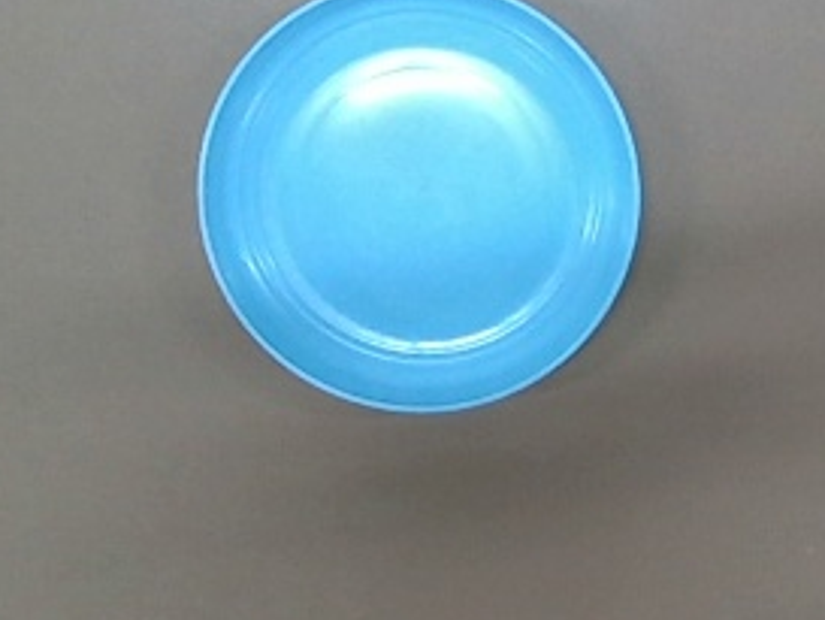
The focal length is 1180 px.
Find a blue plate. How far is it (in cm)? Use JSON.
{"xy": [415, 167], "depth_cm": 54.3}
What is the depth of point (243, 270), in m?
0.535
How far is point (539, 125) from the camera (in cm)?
54.1
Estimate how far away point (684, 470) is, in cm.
57.4
